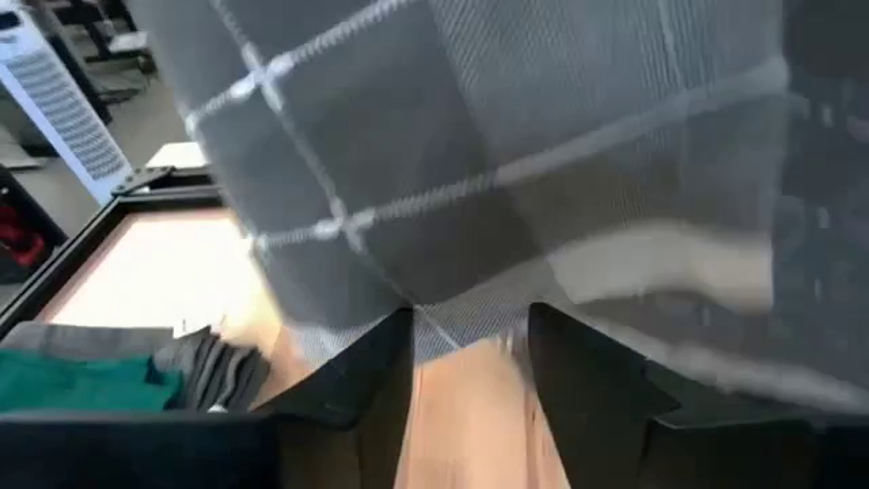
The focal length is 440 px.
The straight-line distance between the gripper tips and the cloth at 44,382 is 15.9 in.
